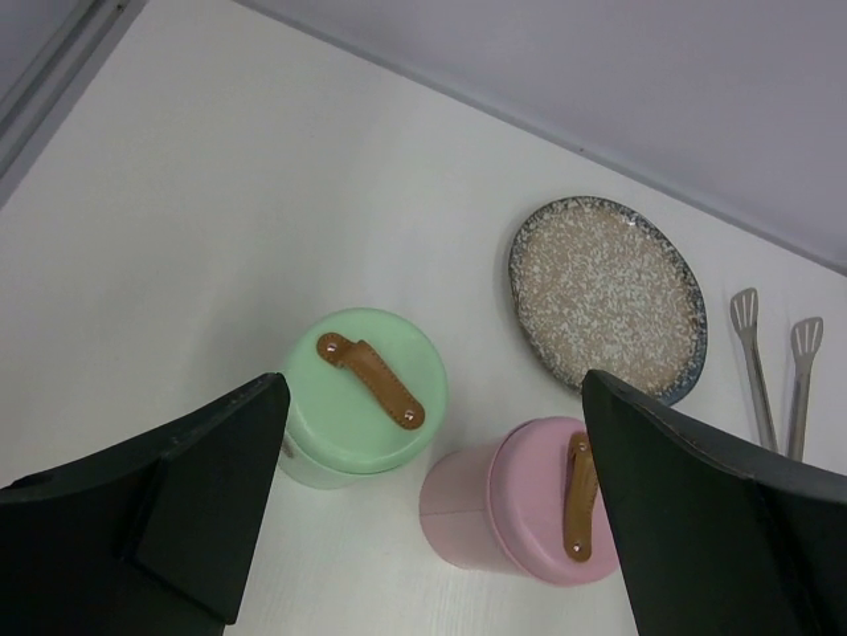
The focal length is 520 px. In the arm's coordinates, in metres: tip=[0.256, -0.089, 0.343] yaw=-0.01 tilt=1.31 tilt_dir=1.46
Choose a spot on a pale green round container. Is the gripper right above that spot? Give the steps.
Pale green round container: at (342, 440)
Going straight down, the gripper lands at: (325, 470)
Gap right in the image ≈ 0.007 m
Gap up in the image ≈ 0.016 m
Image right, in the arm's axes = (cos(yaw), sin(yaw)) = (cos(-0.01), sin(-0.01)) = (1.000, -0.010)
Image up, in the arm's axes = (-sin(yaw), cos(yaw)) = (0.010, 1.000)
Move = gap right × image right + gap up × image up = 0.007 × (1.000, -0.010) + 0.016 × (0.010, 1.000) = (0.007, 0.016) m
Target = tip + move = (0.256, -0.089) + (0.007, 0.016) = (0.263, -0.073) m
Distance to move = √(0.007² + 0.016²) = 0.017 m
Lined up (within 0.02 m)? 0.017 < 0.02, so yes
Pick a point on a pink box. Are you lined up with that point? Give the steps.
Pink box: at (492, 497)
Going straight down, the gripper lands at: (325, 470)
Gap right in the image ≈ 0.107 m
Gap up in the image ≈ -0.011 m
Image right, in the arm's axes = (cos(yaw), sin(yaw)) = (cos(-0.01), sin(-0.01)) = (1.000, -0.010)
Image up, in the arm's axes = (-sin(yaw), cos(yaw)) = (0.010, 1.000)
Move = gap right × image right + gap up × image up = 0.107 × (1.000, -0.010) + (-0.011) × (0.010, 1.000) = (0.107, -0.012) m
Target = tip + move = (0.256, -0.089) + (0.107, -0.012) = (0.363, -0.101) m
Distance to move = √(0.107² + (-0.012)²) = 0.108 m
Lined up (within 0.02 m)? 0.108 ≥ 0.02, so no
